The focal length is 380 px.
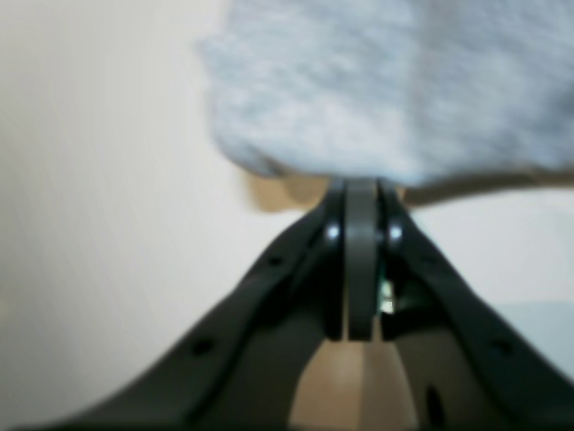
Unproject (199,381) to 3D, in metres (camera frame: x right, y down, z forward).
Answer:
(-0.013, 0.025, 0.060)

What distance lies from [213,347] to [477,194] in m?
0.108

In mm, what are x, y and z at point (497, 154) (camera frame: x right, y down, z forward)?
(69, -20, 116)

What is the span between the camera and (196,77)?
0.196 m

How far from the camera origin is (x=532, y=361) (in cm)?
5.4

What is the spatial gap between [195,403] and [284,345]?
0.030 metres

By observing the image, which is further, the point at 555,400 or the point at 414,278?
the point at 414,278

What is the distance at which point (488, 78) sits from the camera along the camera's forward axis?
11.6 cm

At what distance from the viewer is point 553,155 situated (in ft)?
0.361

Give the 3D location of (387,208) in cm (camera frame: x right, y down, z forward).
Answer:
(2.7, -0.2, 10.0)

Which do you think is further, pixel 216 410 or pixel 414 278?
pixel 414 278

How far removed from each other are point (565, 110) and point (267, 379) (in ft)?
0.374

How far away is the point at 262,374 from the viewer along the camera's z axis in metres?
0.074

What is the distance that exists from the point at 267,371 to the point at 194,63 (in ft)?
0.532

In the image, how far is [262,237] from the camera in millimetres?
185

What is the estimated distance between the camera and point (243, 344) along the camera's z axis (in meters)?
0.066

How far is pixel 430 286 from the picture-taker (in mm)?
73

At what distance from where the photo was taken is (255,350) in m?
0.070

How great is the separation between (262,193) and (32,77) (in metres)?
0.184
